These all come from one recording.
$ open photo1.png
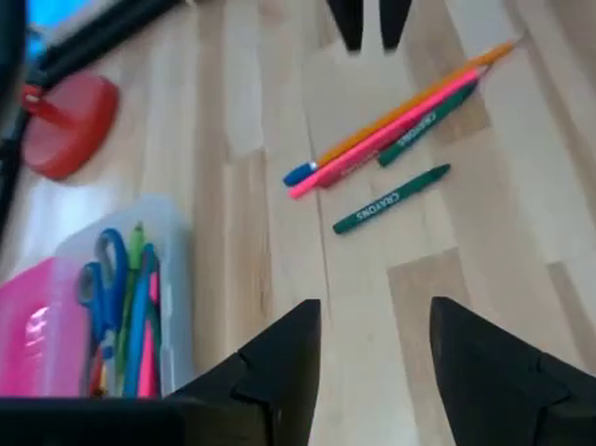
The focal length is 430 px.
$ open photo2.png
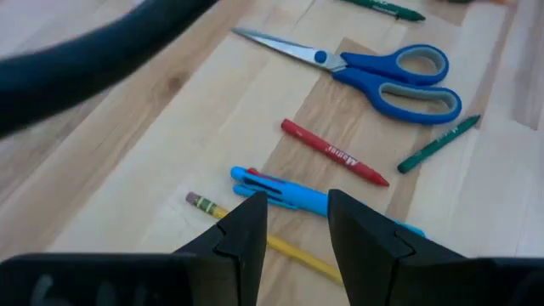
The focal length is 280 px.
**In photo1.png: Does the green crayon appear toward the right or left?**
right

